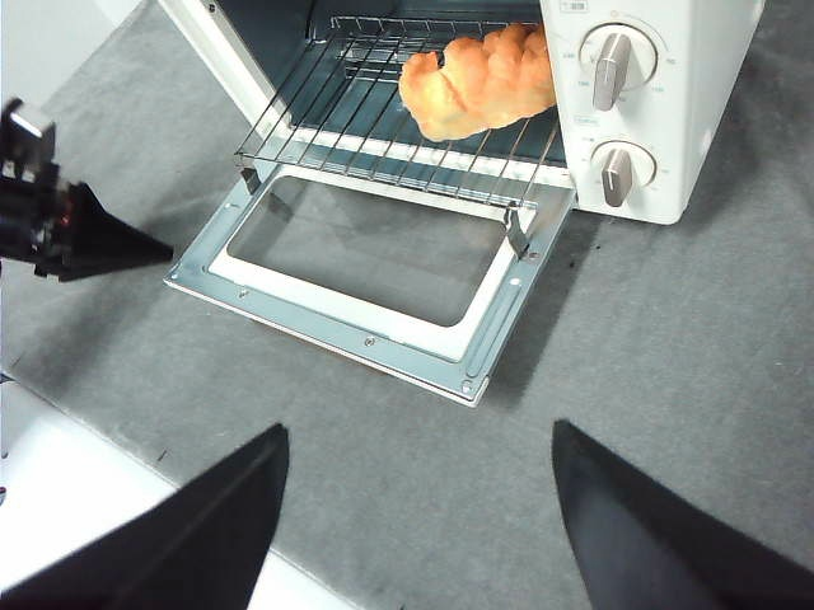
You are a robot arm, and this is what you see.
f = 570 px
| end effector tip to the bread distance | 284 millimeters |
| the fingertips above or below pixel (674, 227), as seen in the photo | below |
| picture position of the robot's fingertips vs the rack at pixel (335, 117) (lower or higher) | lower |
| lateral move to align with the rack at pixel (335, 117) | 73 millimeters to the left |
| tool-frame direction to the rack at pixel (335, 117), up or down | up |
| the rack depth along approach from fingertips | 433 millimeters |
